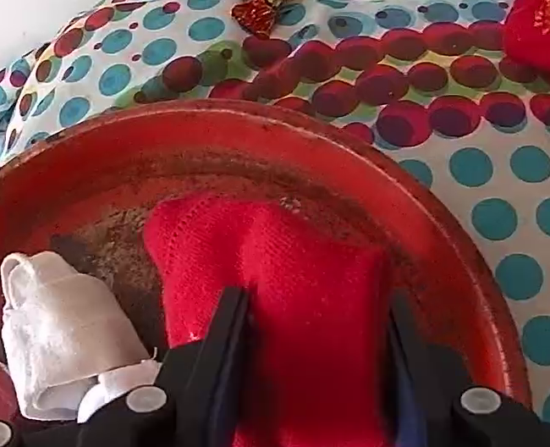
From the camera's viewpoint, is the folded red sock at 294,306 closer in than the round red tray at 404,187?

Yes.

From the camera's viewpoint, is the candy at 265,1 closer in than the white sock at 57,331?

No.

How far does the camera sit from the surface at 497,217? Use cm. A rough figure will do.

Approximately 25 centimeters.

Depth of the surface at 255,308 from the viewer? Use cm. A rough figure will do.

Approximately 11 centimeters.

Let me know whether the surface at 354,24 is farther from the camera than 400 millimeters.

No.

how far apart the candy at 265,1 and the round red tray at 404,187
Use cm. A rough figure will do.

Approximately 19 centimeters.

